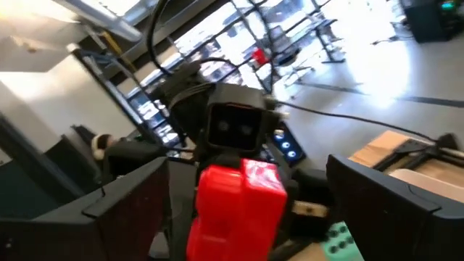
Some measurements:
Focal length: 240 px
If a finger tracing straight across the picture must touch the green die at pixel <341, 249> before the red block at pixel <242, 195>, does it start from the left or right? Right.
Reading the photo as a north-up map, which of the green die at pixel <341, 249> or the red block at pixel <242, 195> would you reach first when walking in from its southern edge? The green die.
A crop window is centered on the green die at pixel <341, 249>. To re-center it on the red block at pixel <242, 195>, which way should it slide, left or right? Left.
If this photo were converted to a disparity image with closer points shown lighter, which would be darker, the red block at pixel <242, 195> or the green die at pixel <341, 249>? The green die.
